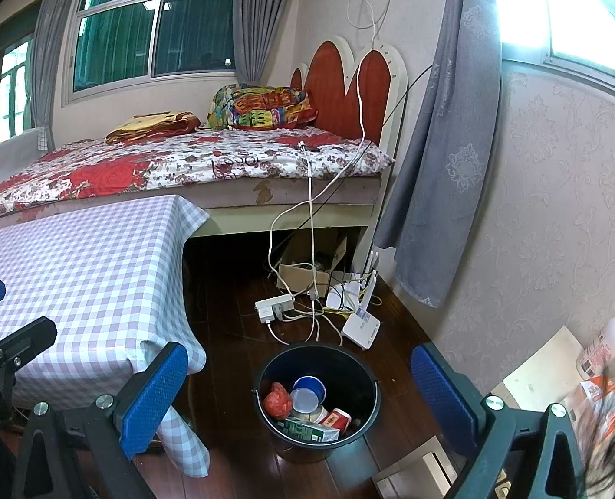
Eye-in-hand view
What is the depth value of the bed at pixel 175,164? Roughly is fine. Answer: 69 cm
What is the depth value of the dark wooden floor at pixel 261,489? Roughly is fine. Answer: 42 cm
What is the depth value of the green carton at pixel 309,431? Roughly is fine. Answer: 43 cm
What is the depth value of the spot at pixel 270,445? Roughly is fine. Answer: 53 cm
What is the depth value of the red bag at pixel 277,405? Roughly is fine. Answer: 46 cm
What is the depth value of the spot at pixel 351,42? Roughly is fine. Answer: 105 cm
